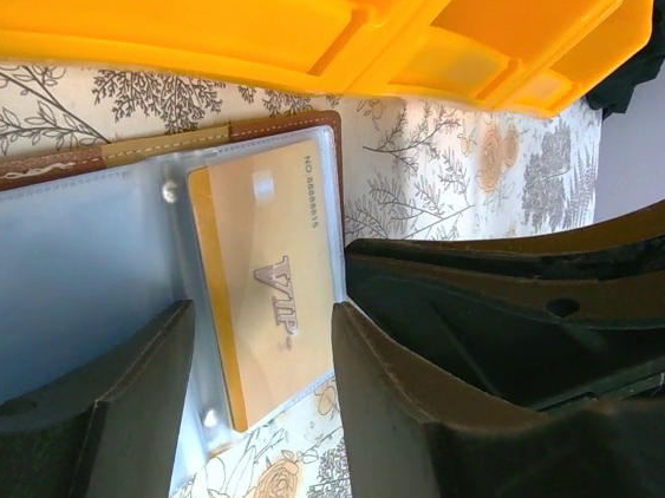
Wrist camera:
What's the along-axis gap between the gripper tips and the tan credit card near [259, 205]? Along the tool axis, the tan credit card sits beyond the tool tip by 2.8 centimetres.
